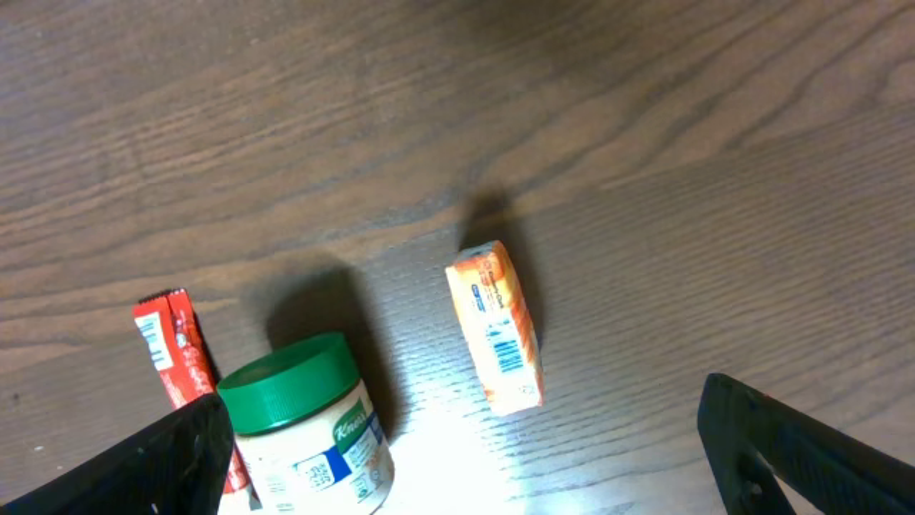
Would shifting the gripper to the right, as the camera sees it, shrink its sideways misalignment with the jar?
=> No
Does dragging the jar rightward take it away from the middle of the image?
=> No
